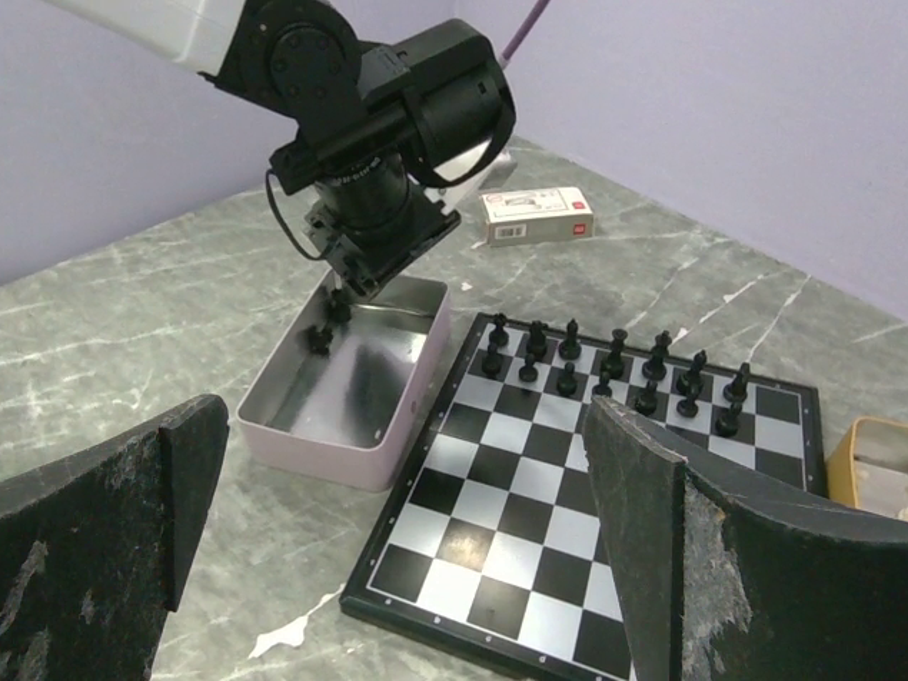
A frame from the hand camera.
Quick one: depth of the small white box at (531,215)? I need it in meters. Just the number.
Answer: 0.649
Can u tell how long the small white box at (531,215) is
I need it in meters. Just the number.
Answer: 0.112
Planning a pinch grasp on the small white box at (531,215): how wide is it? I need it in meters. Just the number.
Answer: 0.056
